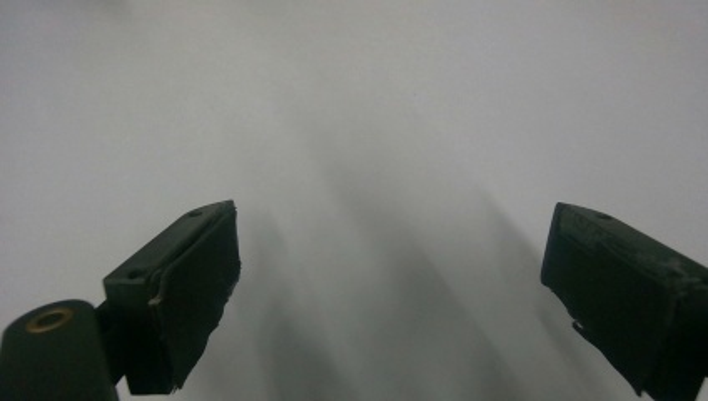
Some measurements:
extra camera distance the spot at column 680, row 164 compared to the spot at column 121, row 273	10 centimeters.
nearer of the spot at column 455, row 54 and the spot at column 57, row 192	The spot at column 57, row 192.
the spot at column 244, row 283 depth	12 centimeters.
